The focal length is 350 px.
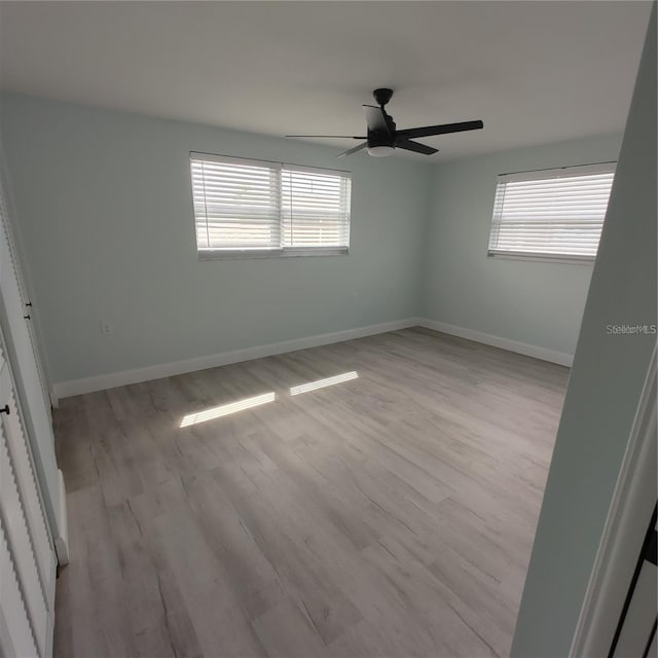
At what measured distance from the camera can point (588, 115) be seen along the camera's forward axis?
9.14 ft

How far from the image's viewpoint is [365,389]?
3.34 meters

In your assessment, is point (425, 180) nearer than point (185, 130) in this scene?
No

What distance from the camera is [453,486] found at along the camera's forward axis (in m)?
2.09

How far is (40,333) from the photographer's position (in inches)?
110

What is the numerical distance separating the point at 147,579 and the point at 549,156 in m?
4.89

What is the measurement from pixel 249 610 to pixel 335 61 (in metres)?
2.64

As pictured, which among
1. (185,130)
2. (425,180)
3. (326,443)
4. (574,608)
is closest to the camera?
(574,608)

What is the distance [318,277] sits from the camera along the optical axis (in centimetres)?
431

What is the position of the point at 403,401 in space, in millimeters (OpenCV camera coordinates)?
(654, 636, 3115)

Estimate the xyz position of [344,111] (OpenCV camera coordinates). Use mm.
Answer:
(122, -1663, 2715)

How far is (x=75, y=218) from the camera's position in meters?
2.84

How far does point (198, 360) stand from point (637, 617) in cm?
360

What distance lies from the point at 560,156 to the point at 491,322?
1985mm

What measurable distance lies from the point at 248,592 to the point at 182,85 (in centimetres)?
284

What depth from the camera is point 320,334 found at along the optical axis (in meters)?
4.54

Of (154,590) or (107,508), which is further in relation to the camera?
(107,508)

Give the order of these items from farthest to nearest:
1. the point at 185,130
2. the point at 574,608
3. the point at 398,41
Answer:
1. the point at 185,130
2. the point at 398,41
3. the point at 574,608

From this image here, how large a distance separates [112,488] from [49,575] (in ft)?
2.21

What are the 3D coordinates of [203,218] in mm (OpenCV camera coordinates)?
(-1207, -1059, 3402)

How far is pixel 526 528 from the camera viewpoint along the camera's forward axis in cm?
180

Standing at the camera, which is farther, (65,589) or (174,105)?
(174,105)

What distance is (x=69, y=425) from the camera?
2.64 metres
